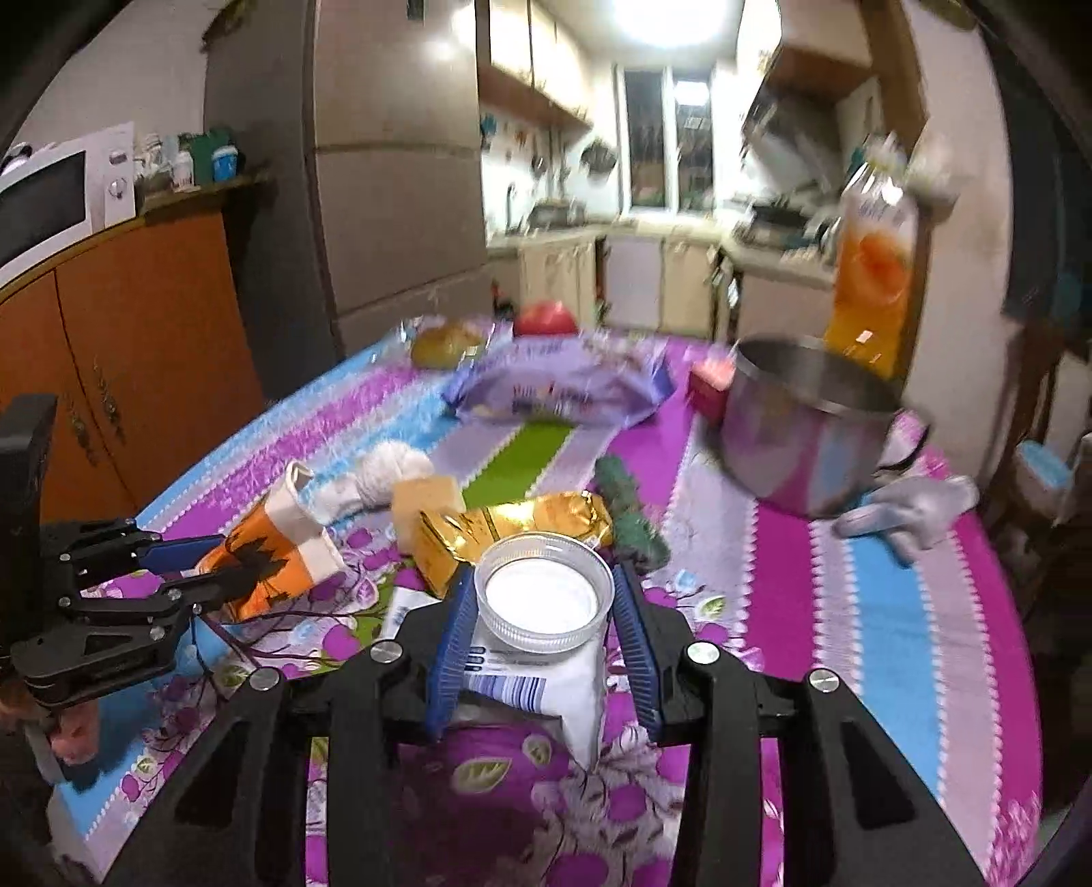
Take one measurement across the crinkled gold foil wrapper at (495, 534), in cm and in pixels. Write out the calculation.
Physical span ≈ 10.5 cm
Edge pixels: (415, 560), (602, 500)
Apparent span = √((602 - 415)² + (560 - 500)²) = 196 px
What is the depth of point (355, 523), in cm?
26.5
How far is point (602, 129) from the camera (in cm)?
243.0
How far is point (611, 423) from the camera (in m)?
0.349
